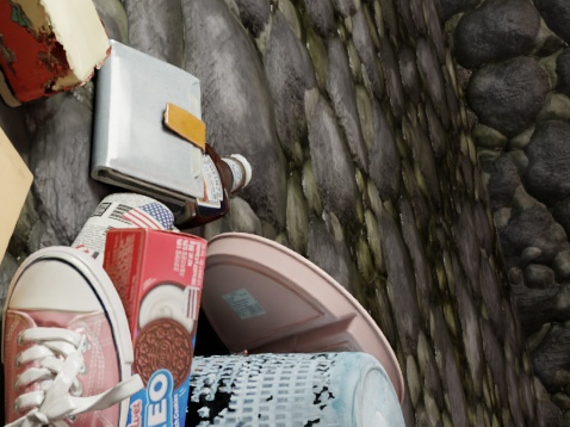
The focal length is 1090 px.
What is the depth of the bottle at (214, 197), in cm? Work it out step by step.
Edge pixels: (243, 155), (177, 227)
Real span ~ 9.4 cm
Apparent span = sqrt((243 - 177)**2 + (227 - 155)**2) = 98 px
Depth = focal length * real span / apparent span = 1090 * 9.4 / 98 = 104.6 cm
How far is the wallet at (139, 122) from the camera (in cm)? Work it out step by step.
Edge pixels: (146, 53), (146, 195)
Real span ~ 12.1 cm
Apparent span = 195 - 53 = 142 px
Depth = focal length * real span / apparent span = 1090 * 12.1 / 142 = 92.9 cm
